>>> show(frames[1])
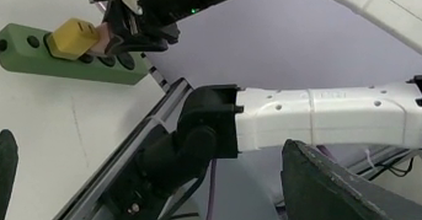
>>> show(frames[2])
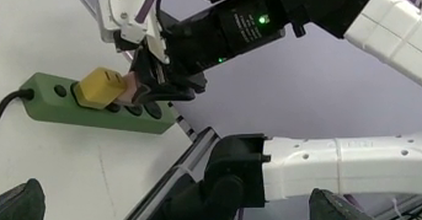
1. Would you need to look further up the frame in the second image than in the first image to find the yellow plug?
no
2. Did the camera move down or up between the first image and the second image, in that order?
up
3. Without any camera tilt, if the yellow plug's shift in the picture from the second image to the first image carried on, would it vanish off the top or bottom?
top
